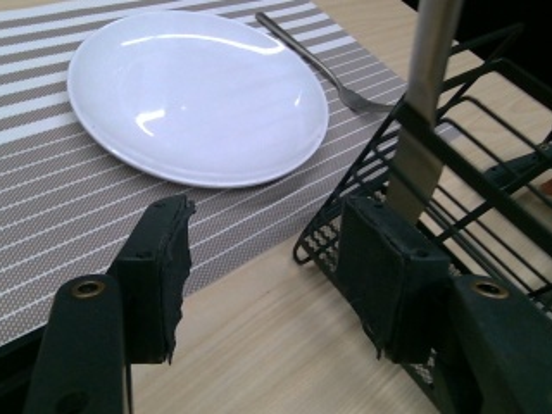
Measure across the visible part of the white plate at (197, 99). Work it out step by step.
Physical span ≈ 19.5 cm
Edges: (70, 63), (322, 135)
Apparent span = √((322 - 70)² + (135 - 63)²) = 262 px
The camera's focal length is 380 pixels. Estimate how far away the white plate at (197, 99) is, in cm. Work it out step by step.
Depth = focal length · physical span / apparent span = 380 · 19.5 / 262 = 28.3 cm
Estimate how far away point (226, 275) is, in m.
0.224
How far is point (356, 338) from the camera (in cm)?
21.8
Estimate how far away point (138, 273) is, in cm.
7.5
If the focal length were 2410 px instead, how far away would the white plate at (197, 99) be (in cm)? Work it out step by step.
Depth = focal length · physical span / apparent span = 2410 · 19.5 / 262 = 179.4 cm
